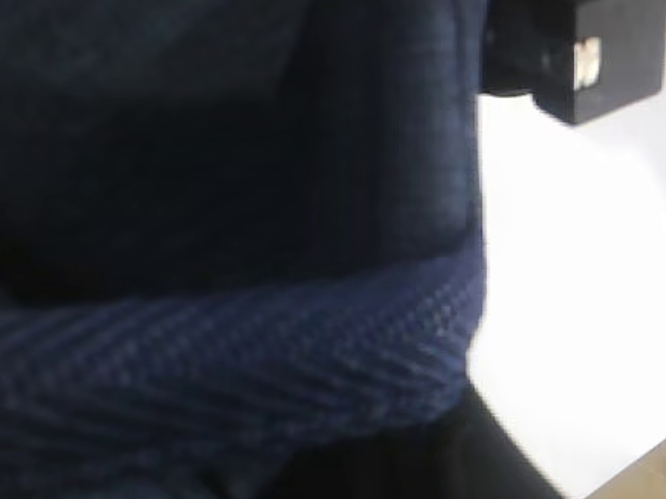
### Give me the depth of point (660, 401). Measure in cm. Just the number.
43.7

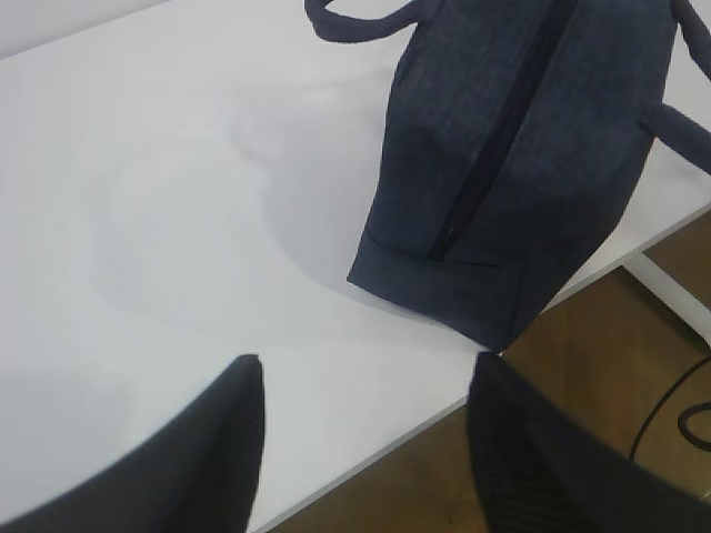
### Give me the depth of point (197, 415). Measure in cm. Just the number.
9.0

